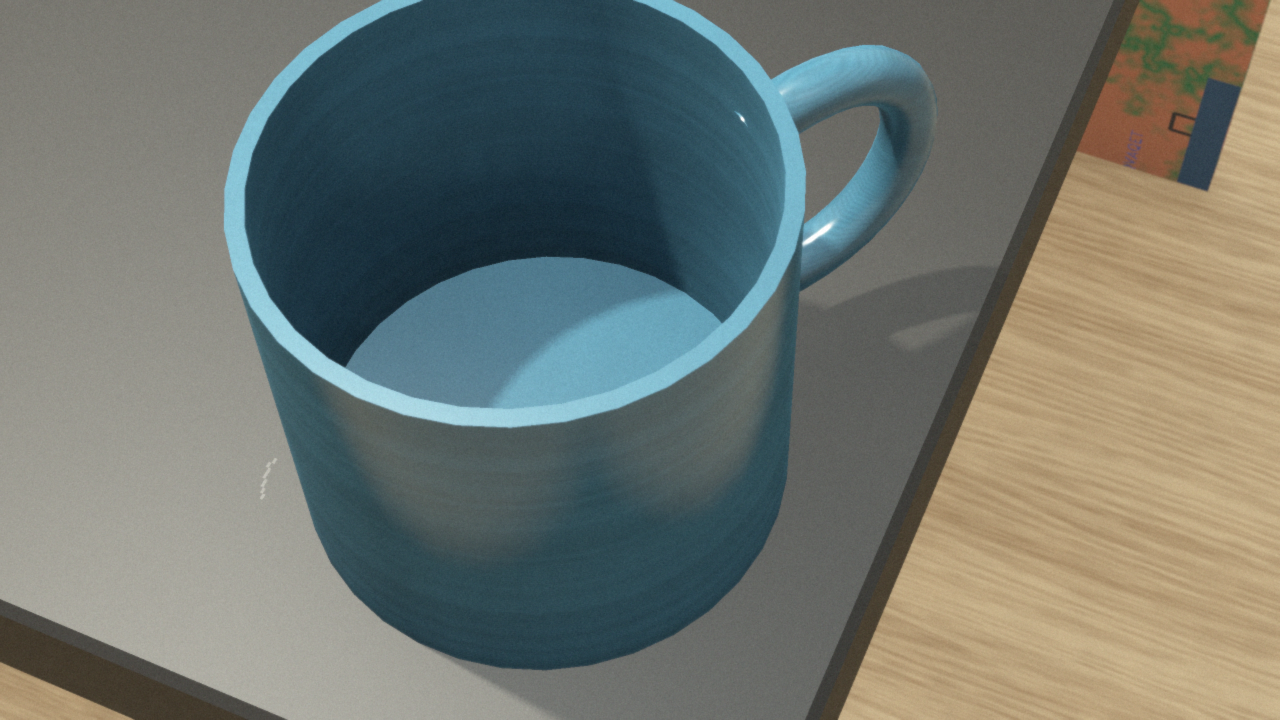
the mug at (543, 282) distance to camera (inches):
15.4
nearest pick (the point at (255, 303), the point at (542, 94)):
point at (255, 303)
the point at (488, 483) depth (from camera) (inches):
11.8
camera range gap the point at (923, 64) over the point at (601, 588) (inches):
3.7
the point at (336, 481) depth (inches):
12.6
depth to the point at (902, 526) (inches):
14.5
